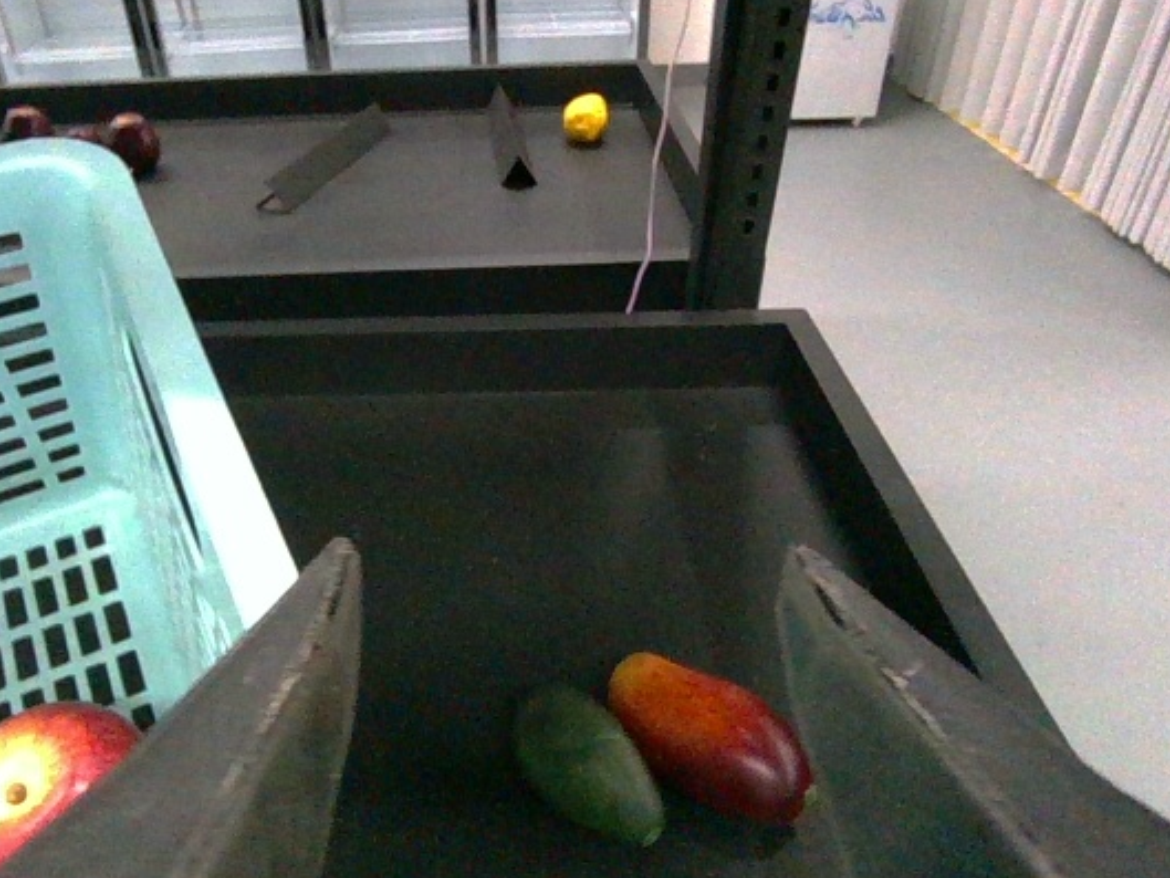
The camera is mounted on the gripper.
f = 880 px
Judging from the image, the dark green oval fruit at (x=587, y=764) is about 0.100 m long.
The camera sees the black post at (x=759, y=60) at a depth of 0.675 m.
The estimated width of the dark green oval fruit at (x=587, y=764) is 0.055 m.
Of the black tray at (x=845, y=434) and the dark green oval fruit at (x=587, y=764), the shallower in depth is the dark green oval fruit.
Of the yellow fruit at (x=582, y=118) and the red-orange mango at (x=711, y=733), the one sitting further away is the yellow fruit.
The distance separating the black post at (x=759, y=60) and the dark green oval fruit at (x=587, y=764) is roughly 0.519 m.
